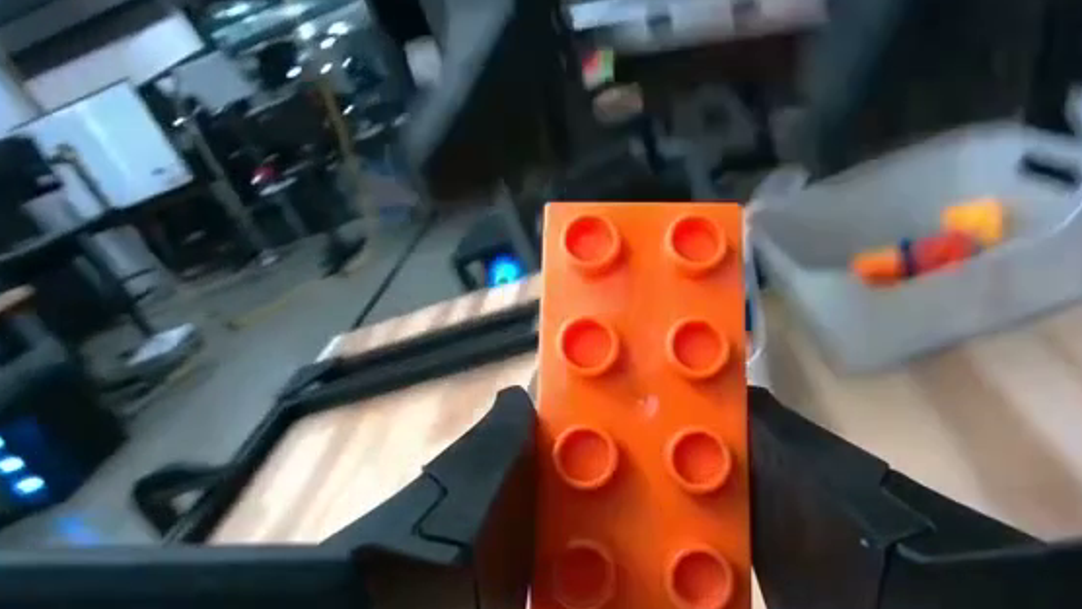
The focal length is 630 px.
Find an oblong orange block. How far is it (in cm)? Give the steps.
Location: (647, 415)
Edge pixels: (538, 417), (746, 417)
Apparent size = 746 - 538 = 208 px
Real size ≈ 3.0 cm
Depth = focal length × real size / apparent size = 630 × 3.0 / 208 = 9.1 cm
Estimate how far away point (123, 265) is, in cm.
453.9
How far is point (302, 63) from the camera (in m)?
4.32
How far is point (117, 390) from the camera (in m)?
3.70
